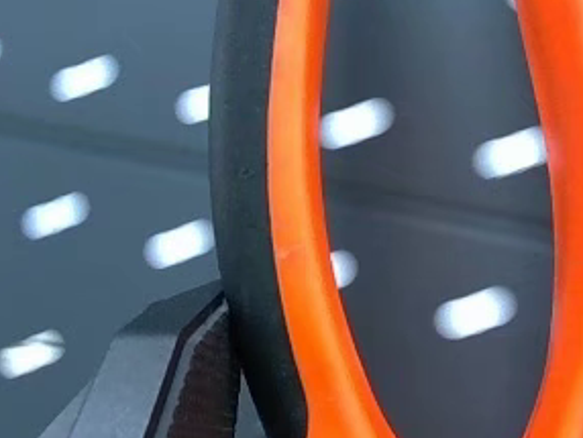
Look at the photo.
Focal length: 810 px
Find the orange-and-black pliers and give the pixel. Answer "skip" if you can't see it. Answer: x=331, y=412
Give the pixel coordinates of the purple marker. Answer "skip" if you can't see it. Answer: skip
